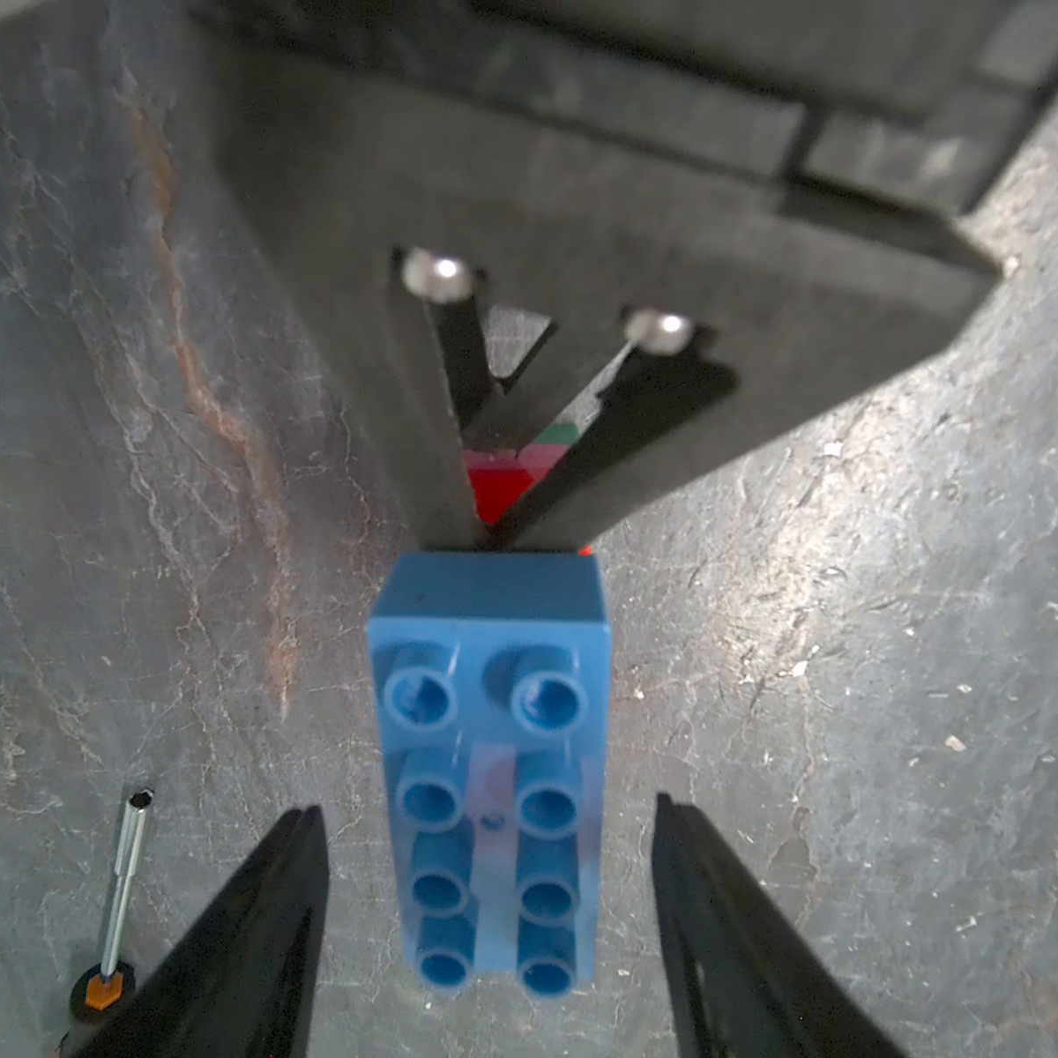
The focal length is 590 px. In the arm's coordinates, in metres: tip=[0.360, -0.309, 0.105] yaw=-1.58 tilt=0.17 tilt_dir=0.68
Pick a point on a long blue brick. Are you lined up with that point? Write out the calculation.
Long blue brick: at (490, 733)
Where the gripper would land: (480, 850)
Error right in the image ≈ 0.002 m
Error up in the image ≈ 0.025 m
Image right, in the arm's axes = (cos(yaw), sin(yaw)) = (cos(-1.58), sin(-1.58)) = (-0.009, -1.000)
Image up, in the arm's axes = (-sin(yaw), cos(yaw)) = (1.000, -0.009)
Move = error right × image right + error up × image up = 0.002 × (-0.009, -1.000) + 0.025 × (1.000, -0.009) = (0.025, -0.002) m
Goal = tip + move = (0.360, -0.309) + (0.025, -0.002) = (0.385, -0.311) m
Length of the move = √(0.025² + (-0.002)²) = 0.025 m
Lined up (within 0.02 m)? 0.025 ≥ 0.02, so no
